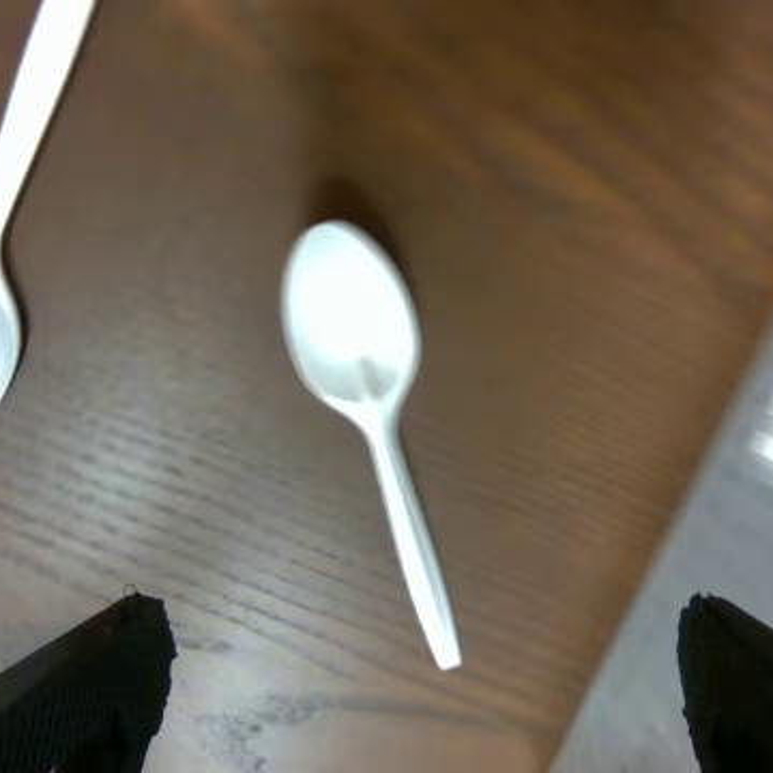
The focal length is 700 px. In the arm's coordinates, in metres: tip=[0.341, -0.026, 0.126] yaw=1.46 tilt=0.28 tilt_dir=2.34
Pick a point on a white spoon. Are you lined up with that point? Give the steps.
White spoon: pixel (353, 333)
Going straight down, the gripper lands at: (339, 396)
Offset right in the image ≈ 0.004 m
Offset up in the image ≈ 0.020 m
Image right, in the arm's axes = (cos(yaw), sin(yaw)) = (cos(1.46), sin(1.46)) = (0.111, 0.994)
Image up, in the arm's axes = (-sin(yaw), cos(yaw)) = (-0.994, 0.111)
Move = offset right · image right + offset up · image up = 0.004 · (0.111, 0.994) + 0.020 · (-0.994, 0.111) = (-0.019, 0.006) m
New position = tip + move = (0.341, -0.026) + (-0.019, 0.006) = (0.322, -0.020) m
Distance to move = √((-0.019)² + 0.006²) = 0.01992 m
Lined up (within 0.02 m)? 0.01992 < 0.02, so yes
